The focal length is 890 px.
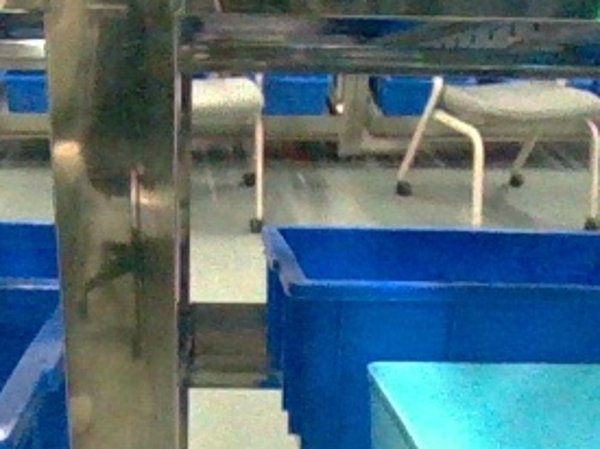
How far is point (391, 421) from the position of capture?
2.324 feet

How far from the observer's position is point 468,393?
0.797m

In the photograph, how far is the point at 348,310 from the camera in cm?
79.3

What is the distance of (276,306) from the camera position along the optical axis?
0.963 m

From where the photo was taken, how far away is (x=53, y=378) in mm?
513

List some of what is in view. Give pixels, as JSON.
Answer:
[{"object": "steel post", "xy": [114, 317]}]

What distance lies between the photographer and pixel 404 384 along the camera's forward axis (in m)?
0.790
